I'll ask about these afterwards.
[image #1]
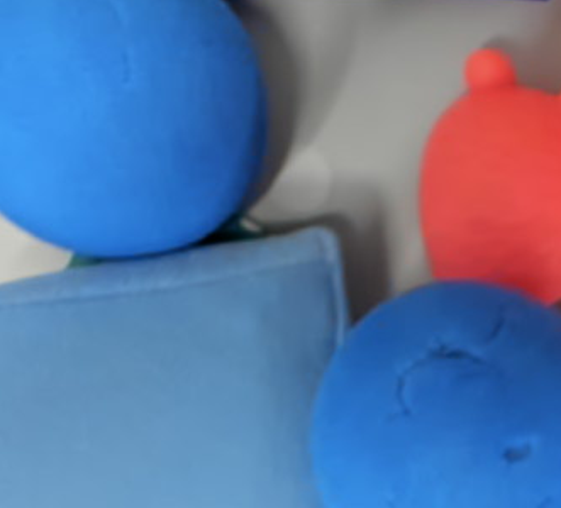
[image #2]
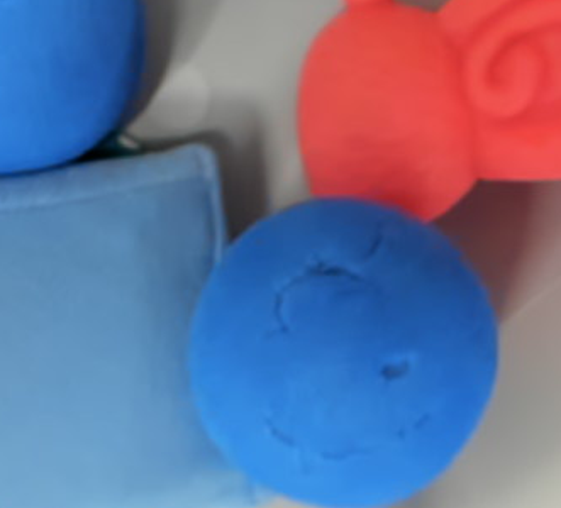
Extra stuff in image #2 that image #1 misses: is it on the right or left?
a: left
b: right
b

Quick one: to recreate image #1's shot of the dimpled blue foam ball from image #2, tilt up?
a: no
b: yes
b

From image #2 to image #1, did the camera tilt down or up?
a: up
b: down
a

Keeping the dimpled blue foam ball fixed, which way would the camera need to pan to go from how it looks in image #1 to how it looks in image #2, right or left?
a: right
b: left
a

